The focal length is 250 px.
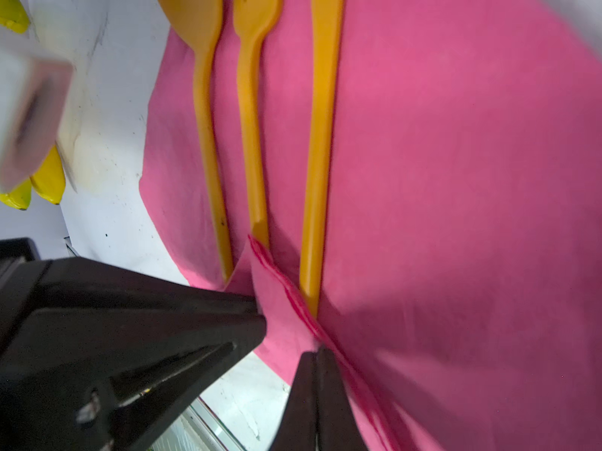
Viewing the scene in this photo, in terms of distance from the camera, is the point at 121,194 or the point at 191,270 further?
the point at 121,194

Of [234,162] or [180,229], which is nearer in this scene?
[234,162]

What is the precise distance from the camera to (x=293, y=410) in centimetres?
6.7

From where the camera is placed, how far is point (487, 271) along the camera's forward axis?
0.062 m

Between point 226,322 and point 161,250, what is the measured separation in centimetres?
13.0

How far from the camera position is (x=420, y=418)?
3.41 inches

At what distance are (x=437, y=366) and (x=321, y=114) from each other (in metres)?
0.081

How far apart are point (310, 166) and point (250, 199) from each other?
0.033 metres

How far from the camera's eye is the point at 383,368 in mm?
91

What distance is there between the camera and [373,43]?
6.3 cm

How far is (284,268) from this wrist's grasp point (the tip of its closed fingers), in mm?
36

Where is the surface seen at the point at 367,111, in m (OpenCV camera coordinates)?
(0.019, -0.030, 0.069)

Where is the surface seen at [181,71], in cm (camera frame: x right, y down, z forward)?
(-5.6, -6.8, 12.1)

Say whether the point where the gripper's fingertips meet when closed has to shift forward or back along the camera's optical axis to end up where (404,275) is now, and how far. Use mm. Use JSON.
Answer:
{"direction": "back", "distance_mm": 19}

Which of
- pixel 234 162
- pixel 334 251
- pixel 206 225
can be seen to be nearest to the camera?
pixel 334 251

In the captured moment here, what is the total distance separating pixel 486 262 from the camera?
0.201 ft

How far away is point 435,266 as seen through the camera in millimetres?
70

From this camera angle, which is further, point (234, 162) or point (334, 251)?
point (234, 162)

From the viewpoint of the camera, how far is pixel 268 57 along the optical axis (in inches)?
3.45

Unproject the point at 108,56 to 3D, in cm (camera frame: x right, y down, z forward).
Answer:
(-13.4, -11.0, 18.1)

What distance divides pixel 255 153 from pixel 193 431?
293 millimetres

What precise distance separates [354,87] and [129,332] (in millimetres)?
100

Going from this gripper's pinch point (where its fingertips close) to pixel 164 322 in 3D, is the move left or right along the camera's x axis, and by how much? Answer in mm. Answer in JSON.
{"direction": "left", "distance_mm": 53}

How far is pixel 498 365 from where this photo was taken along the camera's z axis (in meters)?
0.066

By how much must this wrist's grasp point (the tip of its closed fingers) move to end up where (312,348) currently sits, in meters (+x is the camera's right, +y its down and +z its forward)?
(0.000, -0.001, 0.008)

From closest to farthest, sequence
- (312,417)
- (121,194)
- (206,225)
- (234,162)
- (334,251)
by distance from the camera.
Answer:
(312,417) → (334,251) → (234,162) → (206,225) → (121,194)

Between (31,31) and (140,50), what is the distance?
0.282 metres
